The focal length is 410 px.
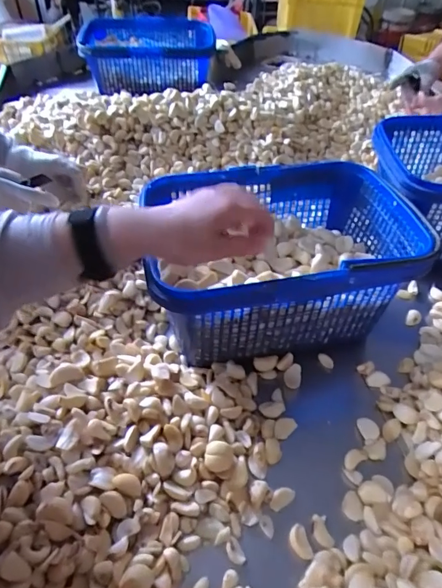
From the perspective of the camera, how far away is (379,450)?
0.464m

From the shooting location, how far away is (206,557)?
39.8 centimetres

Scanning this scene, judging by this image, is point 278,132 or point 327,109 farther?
point 327,109

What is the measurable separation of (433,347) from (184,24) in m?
1.067

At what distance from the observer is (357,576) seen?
0.367m

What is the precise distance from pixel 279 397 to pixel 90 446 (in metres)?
0.224

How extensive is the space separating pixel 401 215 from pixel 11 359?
0.524 meters

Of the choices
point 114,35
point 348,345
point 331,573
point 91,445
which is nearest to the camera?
point 331,573

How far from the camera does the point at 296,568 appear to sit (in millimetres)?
395

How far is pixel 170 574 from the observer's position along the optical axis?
0.379 m

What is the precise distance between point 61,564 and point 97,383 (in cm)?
18.3

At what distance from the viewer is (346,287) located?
0.450 metres

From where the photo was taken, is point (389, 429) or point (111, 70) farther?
point (111, 70)

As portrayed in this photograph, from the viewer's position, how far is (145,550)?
385 mm

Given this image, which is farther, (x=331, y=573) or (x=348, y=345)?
(x=348, y=345)

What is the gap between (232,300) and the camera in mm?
412

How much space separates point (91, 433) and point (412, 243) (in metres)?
0.434

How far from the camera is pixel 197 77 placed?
1.011 meters

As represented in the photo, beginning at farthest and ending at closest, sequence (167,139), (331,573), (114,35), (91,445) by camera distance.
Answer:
(114,35), (167,139), (91,445), (331,573)

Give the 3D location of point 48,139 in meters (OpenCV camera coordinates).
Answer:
(-0.355, -0.319, 0.854)

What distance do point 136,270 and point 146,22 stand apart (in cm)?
87.6

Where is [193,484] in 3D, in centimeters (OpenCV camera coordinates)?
(-2.9, 19.8, 42.8)

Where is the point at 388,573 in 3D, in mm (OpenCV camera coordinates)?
(148, 248, 366)
